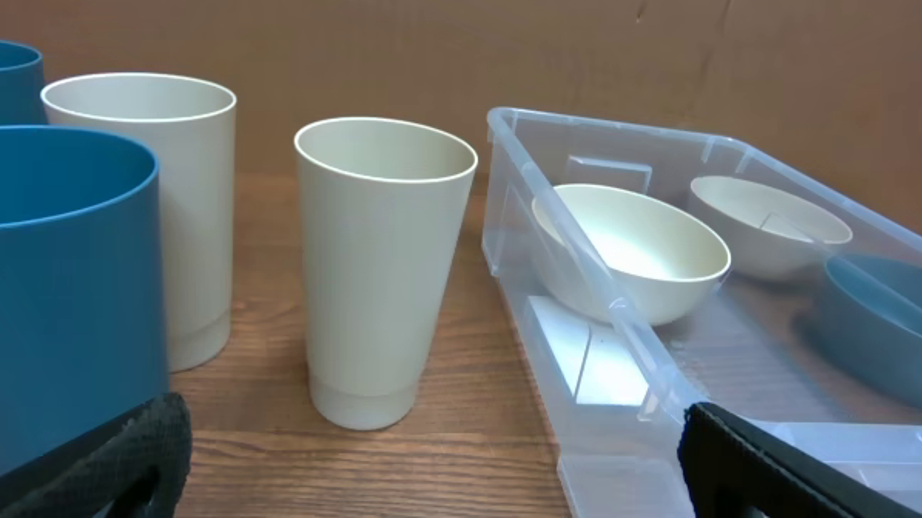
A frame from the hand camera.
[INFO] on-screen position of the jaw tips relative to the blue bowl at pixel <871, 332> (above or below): Below.
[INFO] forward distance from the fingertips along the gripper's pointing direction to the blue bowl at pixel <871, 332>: 23.2 centimetres.
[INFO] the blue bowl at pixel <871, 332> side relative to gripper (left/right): Right.
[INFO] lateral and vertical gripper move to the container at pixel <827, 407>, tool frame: Right 29.3 centimetres; down 20.5 centimetres.
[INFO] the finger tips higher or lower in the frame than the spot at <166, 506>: Higher.
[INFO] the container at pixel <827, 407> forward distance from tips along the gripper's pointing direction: 21.1 centimetres.
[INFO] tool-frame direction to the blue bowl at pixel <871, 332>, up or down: Down.
